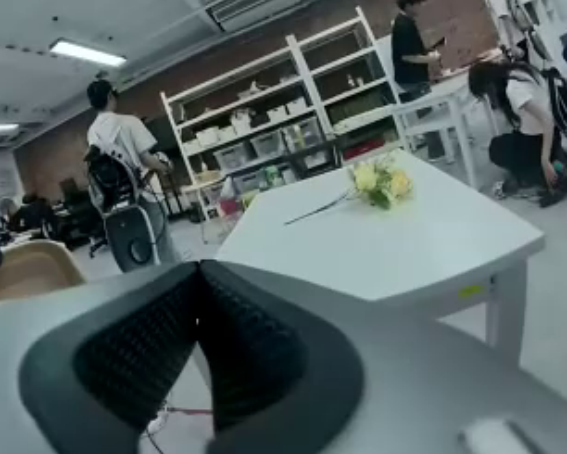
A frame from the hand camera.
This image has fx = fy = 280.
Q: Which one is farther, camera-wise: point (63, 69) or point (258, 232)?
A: Point (63, 69) is the farther one.
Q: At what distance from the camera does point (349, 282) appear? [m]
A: It's about 0.50 m away.
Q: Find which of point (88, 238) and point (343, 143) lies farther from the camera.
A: That's point (88, 238).
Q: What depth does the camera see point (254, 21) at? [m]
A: 3.50 m or so.
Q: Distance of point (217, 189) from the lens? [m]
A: The depth is 3.94 m.
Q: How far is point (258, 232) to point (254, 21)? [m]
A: Best guess: 4.07 m.
